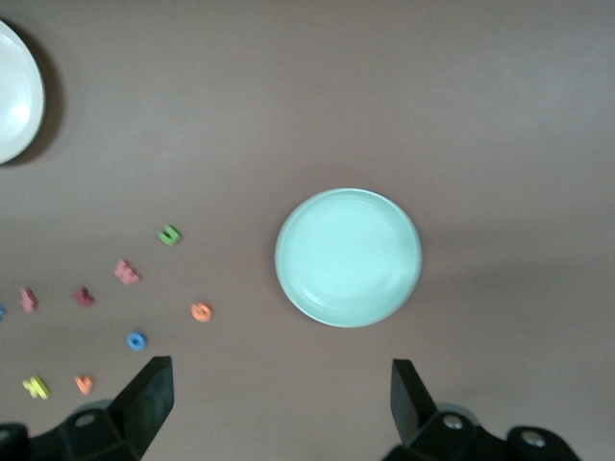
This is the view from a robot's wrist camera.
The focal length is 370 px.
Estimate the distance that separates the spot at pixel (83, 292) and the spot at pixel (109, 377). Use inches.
It comes to 5.6 inches.
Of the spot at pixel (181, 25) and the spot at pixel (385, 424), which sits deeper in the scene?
The spot at pixel (385, 424) is deeper.
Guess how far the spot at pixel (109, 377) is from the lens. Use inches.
About 22.8 inches from the camera.
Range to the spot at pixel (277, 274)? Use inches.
That's 21.6 inches.
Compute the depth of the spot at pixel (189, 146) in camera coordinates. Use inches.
Around 20.4 inches.
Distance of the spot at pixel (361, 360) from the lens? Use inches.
Roughly 22.4 inches.
